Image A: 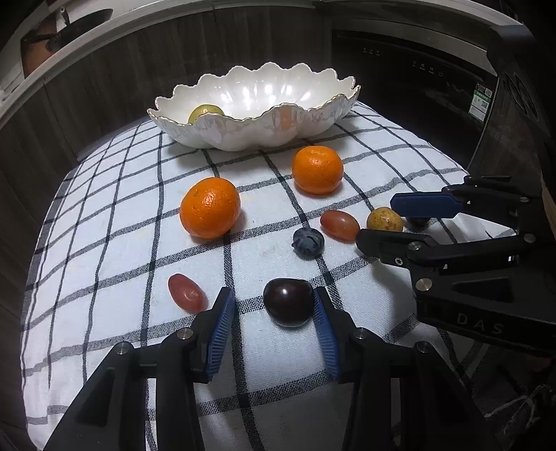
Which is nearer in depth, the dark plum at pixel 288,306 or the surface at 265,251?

Closer: the dark plum at pixel 288,306

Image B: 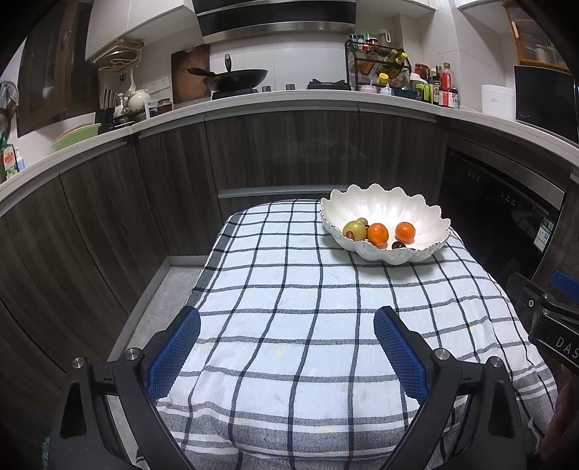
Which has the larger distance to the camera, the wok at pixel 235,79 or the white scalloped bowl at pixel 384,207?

The wok is farther.

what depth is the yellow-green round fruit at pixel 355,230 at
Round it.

It's 0.41 meters away.

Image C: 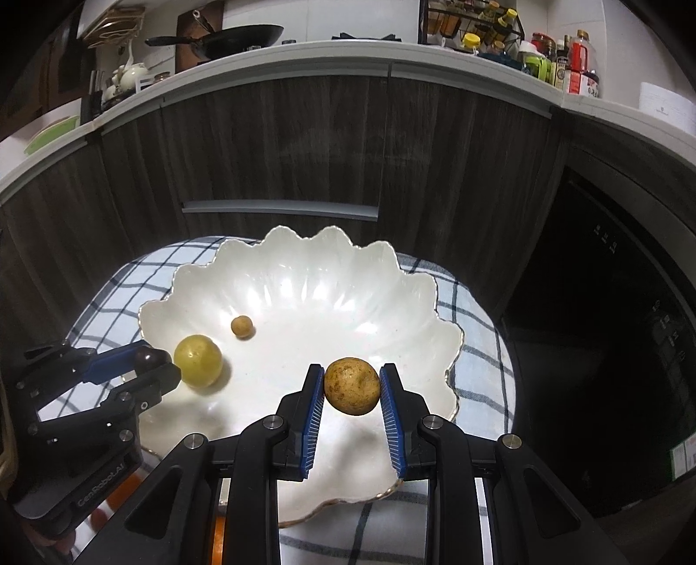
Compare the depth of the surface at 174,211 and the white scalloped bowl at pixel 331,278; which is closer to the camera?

Looks like the white scalloped bowl at pixel 331,278.

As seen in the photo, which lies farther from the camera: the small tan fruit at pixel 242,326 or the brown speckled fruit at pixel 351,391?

The small tan fruit, it's more distant.

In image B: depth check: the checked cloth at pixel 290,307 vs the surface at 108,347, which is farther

The surface at 108,347 is further away.

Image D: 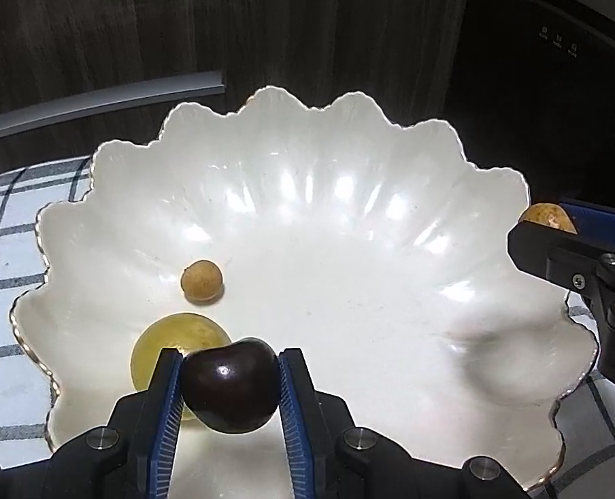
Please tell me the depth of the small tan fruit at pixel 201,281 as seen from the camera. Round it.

Depth: 0.22 meters.

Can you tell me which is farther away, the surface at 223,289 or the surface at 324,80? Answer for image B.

Farther: the surface at 324,80

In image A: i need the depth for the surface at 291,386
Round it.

Looks like 0.09 meters.

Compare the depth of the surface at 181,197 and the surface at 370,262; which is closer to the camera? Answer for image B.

The surface at 370,262 is the nearer one.

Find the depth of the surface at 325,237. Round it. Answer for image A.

That's 0.15 meters.

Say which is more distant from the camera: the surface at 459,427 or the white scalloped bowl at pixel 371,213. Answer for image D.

That would be the white scalloped bowl at pixel 371,213.

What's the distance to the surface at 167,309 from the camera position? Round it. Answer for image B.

Roughly 0.90 meters.

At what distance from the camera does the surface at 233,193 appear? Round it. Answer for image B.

0.90 meters, roughly.

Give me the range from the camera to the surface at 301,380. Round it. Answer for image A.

The depth is 0.09 meters.

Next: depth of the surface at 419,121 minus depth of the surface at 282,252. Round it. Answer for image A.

0.31 meters more distance.

